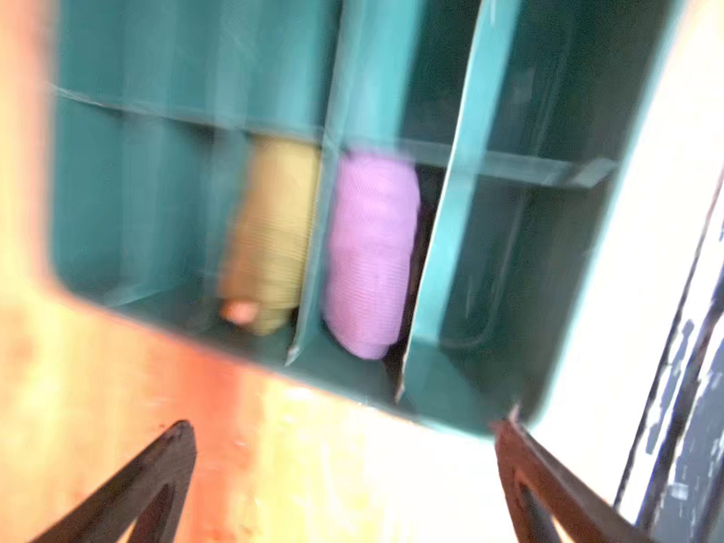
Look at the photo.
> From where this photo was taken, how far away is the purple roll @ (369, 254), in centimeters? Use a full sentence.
The distance between the lens and the purple roll @ (369, 254) is 16.0 cm.
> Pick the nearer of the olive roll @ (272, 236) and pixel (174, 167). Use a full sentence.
Between the olive roll @ (272, 236) and pixel (174, 167), the one more in the foreground is the olive roll @ (272, 236).
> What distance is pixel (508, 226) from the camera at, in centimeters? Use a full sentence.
In this image, the depth of pixel (508, 226) is roughly 21.0 cm.
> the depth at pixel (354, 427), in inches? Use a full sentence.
Pixel (354, 427) is at a depth of 9.9 in.
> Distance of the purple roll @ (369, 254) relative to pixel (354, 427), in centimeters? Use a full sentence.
Taking depth into account, pixel (354, 427) and the purple roll @ (369, 254) are 15.6 cm apart.
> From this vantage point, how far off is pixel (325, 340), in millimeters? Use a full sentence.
The camera is separated from pixel (325, 340) by 181 mm.
